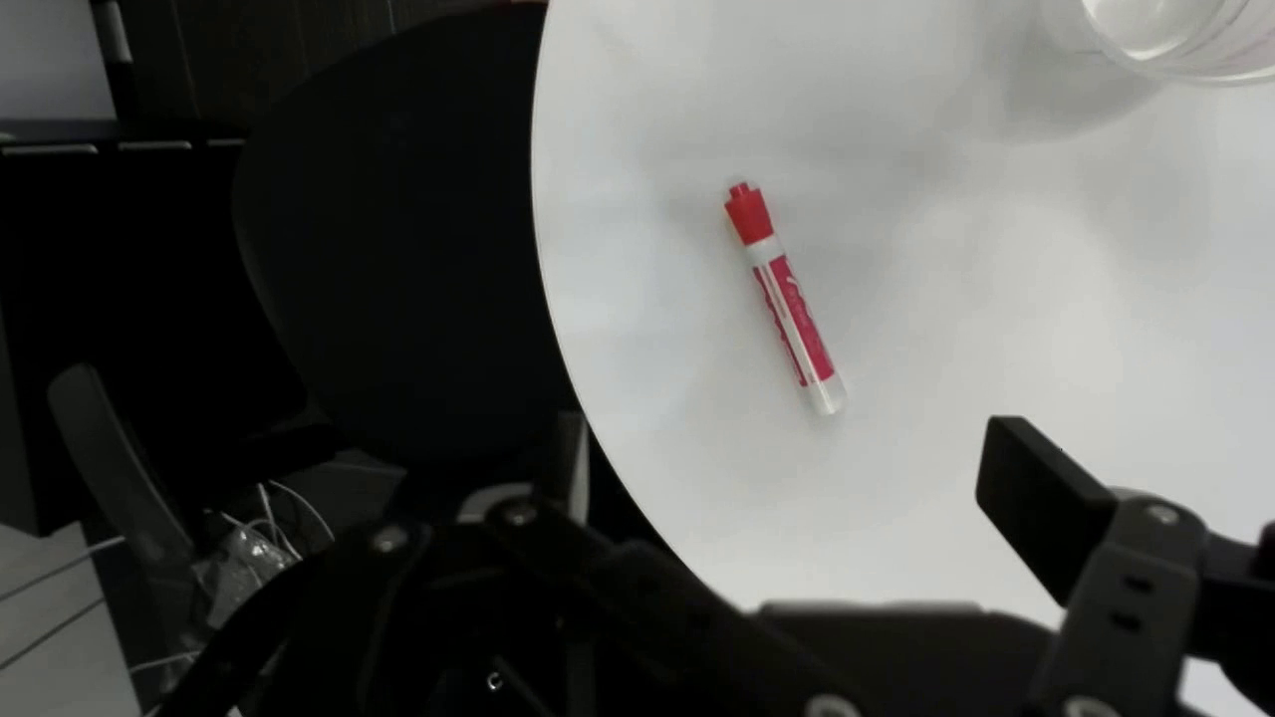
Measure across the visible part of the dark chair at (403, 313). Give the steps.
Real size ≈ 42.7 cm
Edges: (382, 41), (415, 466)
Size in pixels = √((415 − 382)² + (466 − 41)²) = 426 px
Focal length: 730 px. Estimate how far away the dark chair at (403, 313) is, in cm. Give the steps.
Depth = focal length × real size / size in pixels = 730 × 42.7 / 426 = 73.2 cm
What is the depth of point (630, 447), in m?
0.420
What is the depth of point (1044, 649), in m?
0.084
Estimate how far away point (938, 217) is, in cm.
33.6
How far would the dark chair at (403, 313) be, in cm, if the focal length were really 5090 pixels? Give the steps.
Depth = focal length × real size / size in pixels = 5090 × 42.7 / 426 = 510.2 cm
